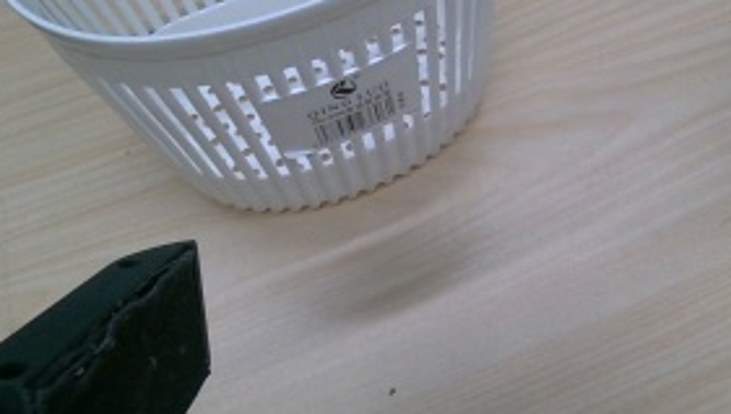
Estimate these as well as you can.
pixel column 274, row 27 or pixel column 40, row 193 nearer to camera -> pixel column 274, row 27
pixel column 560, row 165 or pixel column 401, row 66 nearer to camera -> pixel column 401, row 66
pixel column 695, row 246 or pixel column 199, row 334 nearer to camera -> pixel column 199, row 334
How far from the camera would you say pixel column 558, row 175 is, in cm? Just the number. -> 22.1
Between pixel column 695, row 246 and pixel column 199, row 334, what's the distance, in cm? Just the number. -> 18.3
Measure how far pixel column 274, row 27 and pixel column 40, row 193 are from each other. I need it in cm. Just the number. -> 17.1
